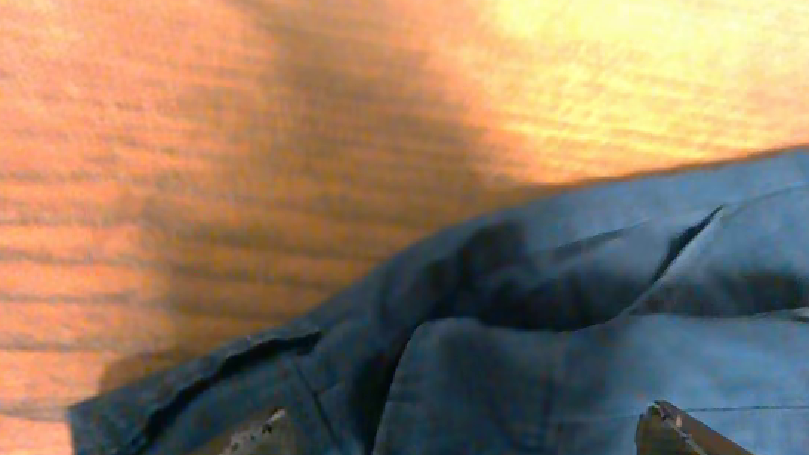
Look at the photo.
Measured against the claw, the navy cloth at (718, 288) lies right.
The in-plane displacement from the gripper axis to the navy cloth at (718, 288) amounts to 100 millimeters to the right and 21 millimeters down.
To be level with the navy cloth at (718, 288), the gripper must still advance 93 millimeters.
